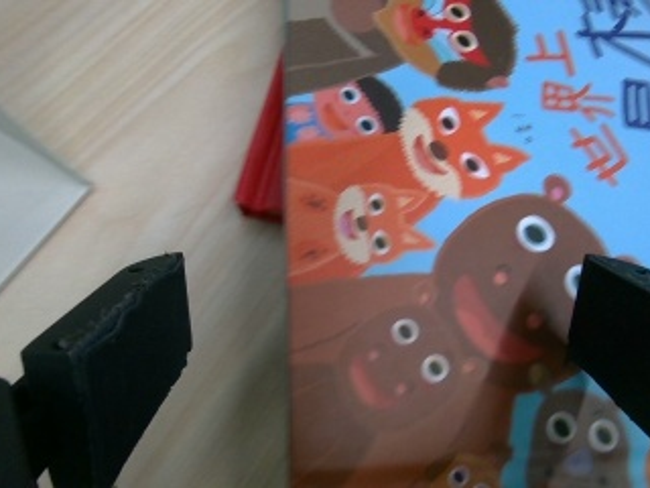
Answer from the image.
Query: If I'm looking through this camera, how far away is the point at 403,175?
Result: 0.11 meters
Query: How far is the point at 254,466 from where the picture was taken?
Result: 0.12 meters
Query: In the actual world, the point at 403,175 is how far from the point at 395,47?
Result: 0.04 meters
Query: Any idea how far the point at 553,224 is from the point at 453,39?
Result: 0.06 meters
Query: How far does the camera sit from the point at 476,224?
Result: 0.10 meters
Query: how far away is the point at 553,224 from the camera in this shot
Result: 0.11 meters
